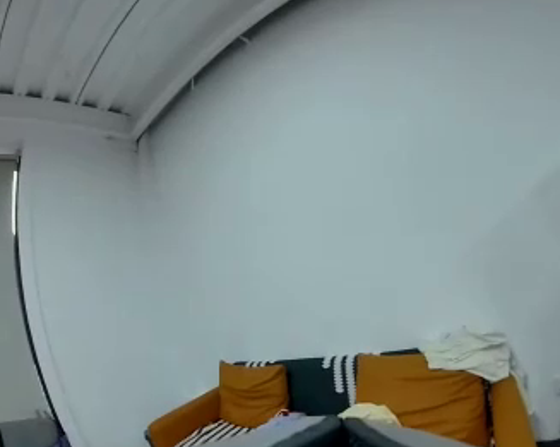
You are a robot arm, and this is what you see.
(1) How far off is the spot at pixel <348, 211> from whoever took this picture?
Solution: 1.16 m.
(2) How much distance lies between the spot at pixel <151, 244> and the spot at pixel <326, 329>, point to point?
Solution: 1.75 m.
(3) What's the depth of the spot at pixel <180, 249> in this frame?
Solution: 2.00 m.
